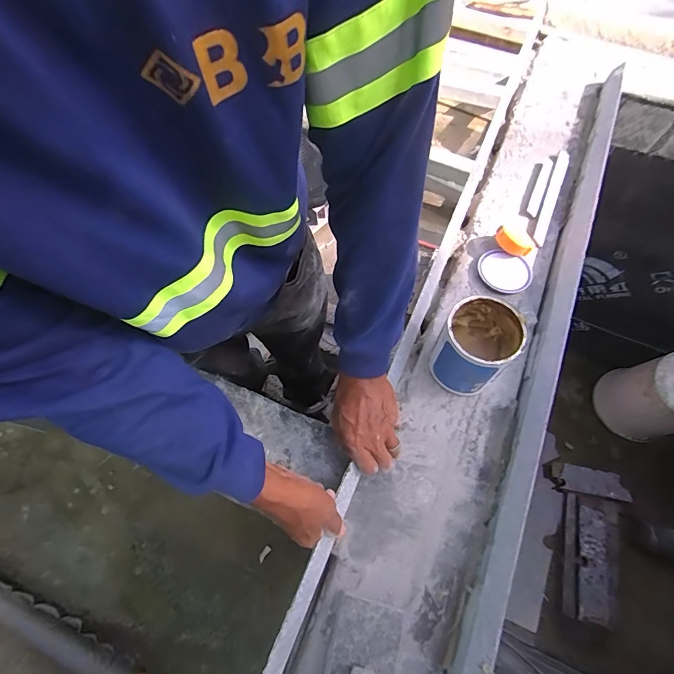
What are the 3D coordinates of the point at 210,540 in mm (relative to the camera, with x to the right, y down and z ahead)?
(-494, 797, 1487)

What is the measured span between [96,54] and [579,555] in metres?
1.889

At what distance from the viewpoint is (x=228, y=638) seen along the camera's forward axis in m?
1.335

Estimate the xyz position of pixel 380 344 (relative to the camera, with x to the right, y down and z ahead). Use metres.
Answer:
(0.048, 0.008, 0.423)

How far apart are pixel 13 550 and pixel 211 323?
176.8 cm

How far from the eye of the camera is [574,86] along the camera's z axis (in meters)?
0.900

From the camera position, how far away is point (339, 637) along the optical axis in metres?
0.443

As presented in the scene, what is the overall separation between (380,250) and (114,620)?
5.469 feet

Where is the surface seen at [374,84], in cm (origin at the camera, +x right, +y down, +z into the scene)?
(2.4, -16.3, 24.6)

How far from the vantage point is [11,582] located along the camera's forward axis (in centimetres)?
139.2

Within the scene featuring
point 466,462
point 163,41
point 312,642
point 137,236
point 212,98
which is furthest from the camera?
point 466,462

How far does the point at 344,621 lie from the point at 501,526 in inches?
8.83

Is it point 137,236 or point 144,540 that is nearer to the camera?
point 137,236

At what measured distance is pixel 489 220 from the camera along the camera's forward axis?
70.9 centimetres

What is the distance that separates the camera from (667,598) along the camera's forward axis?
146.4 cm

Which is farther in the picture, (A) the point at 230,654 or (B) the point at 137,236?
(A) the point at 230,654

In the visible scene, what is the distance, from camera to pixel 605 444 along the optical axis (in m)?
1.580

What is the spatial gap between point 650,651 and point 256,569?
58.63 inches

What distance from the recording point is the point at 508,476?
51.0 centimetres

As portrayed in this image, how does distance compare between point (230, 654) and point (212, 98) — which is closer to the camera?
point (212, 98)

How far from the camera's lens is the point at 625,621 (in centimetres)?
149.4

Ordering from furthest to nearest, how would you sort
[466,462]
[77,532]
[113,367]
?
[77,532] > [466,462] > [113,367]

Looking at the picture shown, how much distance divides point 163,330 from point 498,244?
583 mm
